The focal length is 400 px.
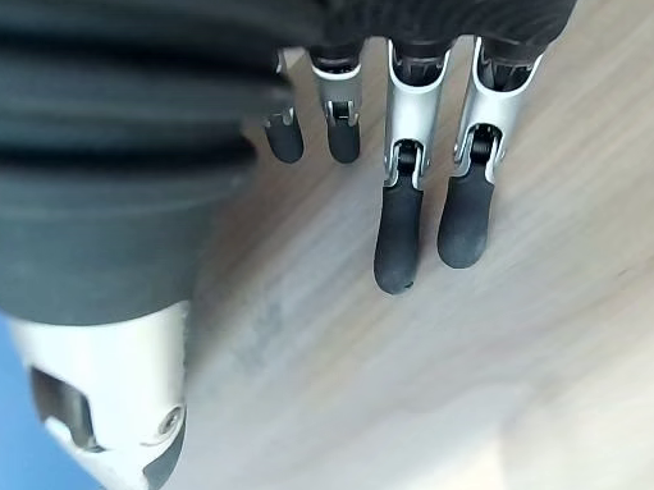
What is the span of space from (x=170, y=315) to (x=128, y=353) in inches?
0.40

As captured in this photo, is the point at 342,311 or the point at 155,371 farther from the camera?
the point at 342,311

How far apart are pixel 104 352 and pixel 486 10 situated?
0.091m

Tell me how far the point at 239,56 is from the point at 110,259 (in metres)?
0.034

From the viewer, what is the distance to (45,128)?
47 mm

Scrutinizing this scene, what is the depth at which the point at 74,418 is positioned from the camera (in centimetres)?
8.4

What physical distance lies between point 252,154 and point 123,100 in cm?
2.1

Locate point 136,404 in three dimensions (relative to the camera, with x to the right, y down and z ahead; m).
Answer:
(-0.041, 0.034, 0.086)

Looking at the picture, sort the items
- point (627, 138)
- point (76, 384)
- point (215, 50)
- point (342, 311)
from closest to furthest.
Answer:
1. point (215, 50)
2. point (76, 384)
3. point (627, 138)
4. point (342, 311)

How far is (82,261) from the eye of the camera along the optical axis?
59 millimetres

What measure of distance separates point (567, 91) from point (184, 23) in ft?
0.436

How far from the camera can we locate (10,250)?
0.190 feet

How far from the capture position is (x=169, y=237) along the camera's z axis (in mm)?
62

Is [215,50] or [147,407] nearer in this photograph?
[215,50]

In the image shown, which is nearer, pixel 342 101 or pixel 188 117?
pixel 188 117

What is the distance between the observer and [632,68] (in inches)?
4.92

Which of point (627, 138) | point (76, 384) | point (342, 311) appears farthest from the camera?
point (342, 311)

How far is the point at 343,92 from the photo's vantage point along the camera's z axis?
0.441ft

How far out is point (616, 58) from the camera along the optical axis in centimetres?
12.8

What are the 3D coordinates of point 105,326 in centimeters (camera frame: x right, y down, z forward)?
(-3.8, 1.4, 6.9)

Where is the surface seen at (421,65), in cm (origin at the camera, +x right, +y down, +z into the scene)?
(2.6, -4.9, 11.0)

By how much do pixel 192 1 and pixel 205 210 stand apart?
0.028m

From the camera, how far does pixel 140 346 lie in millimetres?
76
